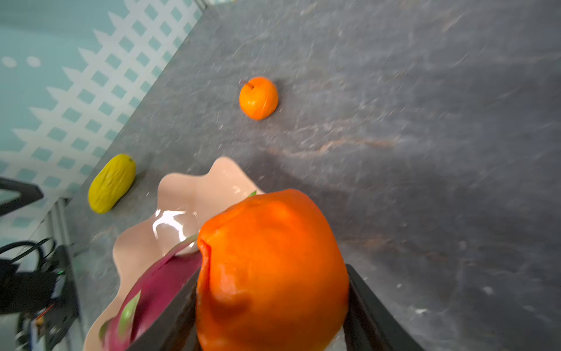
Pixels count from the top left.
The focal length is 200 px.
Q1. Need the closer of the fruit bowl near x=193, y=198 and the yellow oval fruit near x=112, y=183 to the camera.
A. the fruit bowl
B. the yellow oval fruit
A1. A

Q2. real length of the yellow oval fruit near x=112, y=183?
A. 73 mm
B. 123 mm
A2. B

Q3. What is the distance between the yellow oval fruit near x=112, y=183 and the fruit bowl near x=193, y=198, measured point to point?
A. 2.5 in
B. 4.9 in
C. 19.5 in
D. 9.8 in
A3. D

